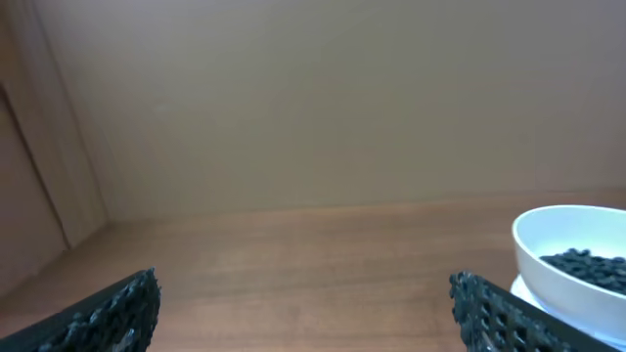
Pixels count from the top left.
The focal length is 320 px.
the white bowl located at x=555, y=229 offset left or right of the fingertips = Right 28.6 centimeters
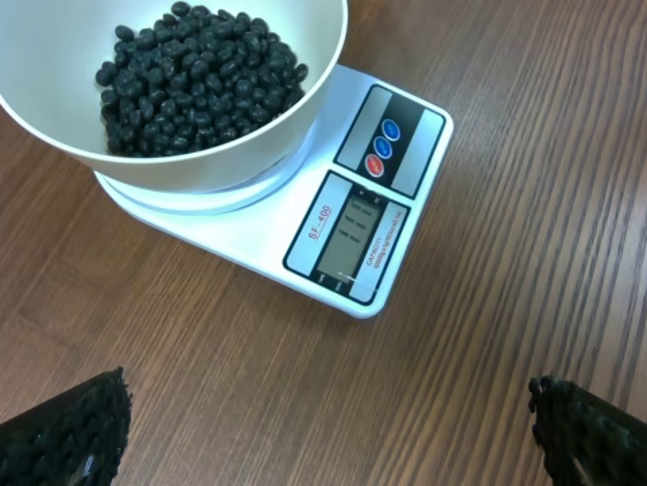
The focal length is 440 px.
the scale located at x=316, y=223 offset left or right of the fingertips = Left 1.5 centimeters
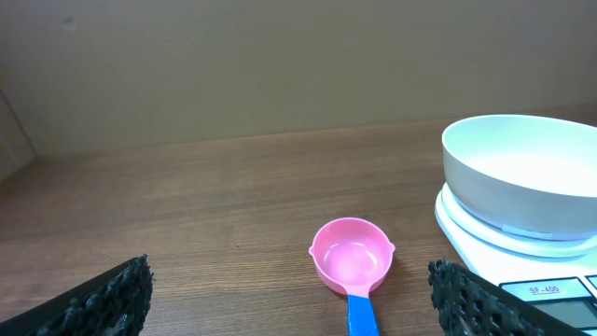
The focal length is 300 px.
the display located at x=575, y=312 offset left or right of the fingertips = Right 21.3 centimeters
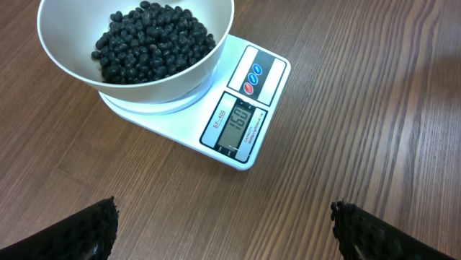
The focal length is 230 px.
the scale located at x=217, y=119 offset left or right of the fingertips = Left 1.5 centimeters
